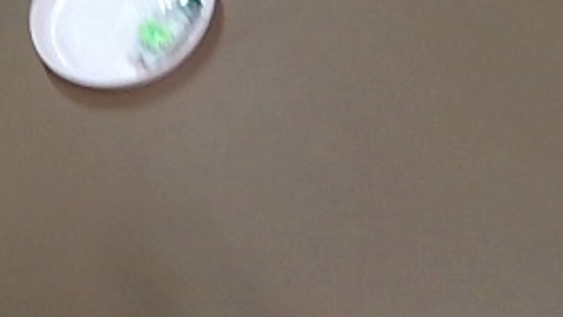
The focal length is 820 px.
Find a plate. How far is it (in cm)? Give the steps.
Location: (123, 7)
Edges: (30, 7), (212, 7)
Apparent span = 212 - 30 = 182 px
True span ≈ 18.1 cm
Distance from the camera = focal length · true span / apparent span = 820 · 18.1 / 182 = 81.5 cm
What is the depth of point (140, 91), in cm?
75.8
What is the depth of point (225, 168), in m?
0.707
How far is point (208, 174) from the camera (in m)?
0.709
